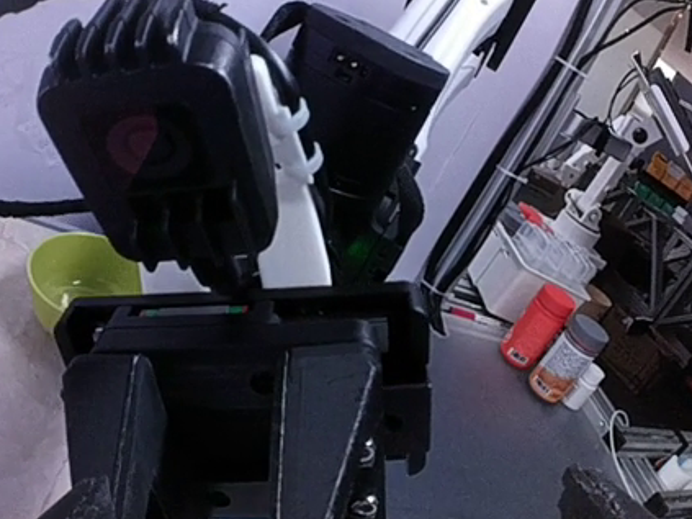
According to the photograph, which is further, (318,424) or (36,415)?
(36,415)

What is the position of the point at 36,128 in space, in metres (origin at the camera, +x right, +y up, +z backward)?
(-0.328, 0.135, -0.542)

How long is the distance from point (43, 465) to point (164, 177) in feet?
1.033

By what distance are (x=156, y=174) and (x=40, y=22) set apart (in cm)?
51.9

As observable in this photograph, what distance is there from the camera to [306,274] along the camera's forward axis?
0.149 meters

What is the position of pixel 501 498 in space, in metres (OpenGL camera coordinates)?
(0.145, -0.224, -0.498)

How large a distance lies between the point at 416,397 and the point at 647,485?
0.640m

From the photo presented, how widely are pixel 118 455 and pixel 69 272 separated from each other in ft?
1.267

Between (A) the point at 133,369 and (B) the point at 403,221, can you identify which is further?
(B) the point at 403,221

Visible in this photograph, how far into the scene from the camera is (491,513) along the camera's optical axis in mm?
475

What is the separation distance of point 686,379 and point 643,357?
1.848 ft

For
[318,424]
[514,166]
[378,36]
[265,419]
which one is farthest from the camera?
[514,166]

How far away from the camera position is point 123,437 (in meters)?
0.112

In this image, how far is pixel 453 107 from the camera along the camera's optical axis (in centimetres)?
62.4

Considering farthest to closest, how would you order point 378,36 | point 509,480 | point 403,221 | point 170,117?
point 509,480
point 403,221
point 378,36
point 170,117

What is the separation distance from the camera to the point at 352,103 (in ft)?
0.631

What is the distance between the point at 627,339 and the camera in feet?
9.320

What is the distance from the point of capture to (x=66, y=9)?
19.03 inches

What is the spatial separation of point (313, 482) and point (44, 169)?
1.903ft

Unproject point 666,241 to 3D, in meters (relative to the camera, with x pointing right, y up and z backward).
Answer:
(2.124, 0.093, -3.435)

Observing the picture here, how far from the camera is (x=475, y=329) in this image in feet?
2.483

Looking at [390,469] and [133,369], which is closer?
[133,369]

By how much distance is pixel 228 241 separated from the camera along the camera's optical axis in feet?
0.362
